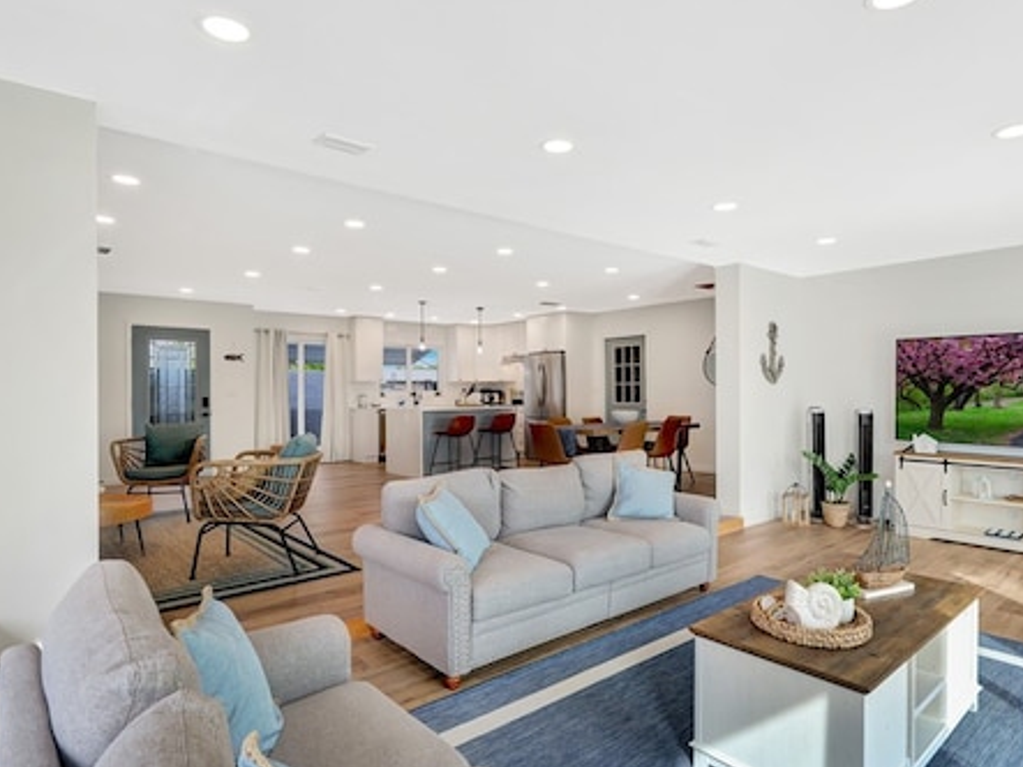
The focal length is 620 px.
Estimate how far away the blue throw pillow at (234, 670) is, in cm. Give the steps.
Opposite edges: (201, 592), (276, 743)
Actual size ~ 39.8 cm
Size in the image = sqrt((276 - 201)**2 + (743 - 592)**2) = 169 px
Distance = focal length * actual size / size in the image = 620 * 39.8 / 169 = 146.0 cm
